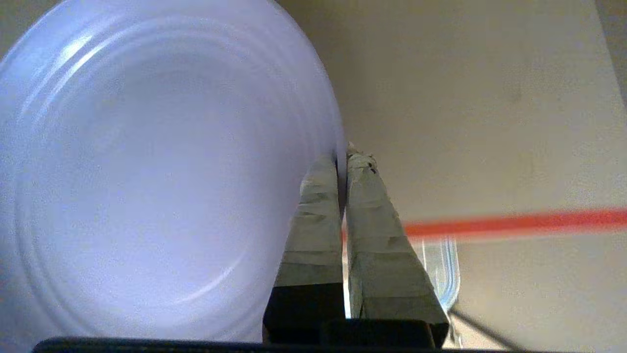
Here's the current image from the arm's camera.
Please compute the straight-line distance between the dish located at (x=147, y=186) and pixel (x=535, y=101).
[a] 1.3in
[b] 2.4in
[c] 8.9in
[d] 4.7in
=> [c]
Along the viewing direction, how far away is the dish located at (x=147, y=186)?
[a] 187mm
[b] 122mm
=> [a]
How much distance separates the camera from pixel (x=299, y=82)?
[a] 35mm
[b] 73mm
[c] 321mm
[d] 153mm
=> [d]
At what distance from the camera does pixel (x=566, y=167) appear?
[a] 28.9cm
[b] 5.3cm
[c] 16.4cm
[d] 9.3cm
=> [c]
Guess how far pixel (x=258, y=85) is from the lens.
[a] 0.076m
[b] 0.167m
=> [b]
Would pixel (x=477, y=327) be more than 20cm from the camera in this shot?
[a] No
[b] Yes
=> [b]
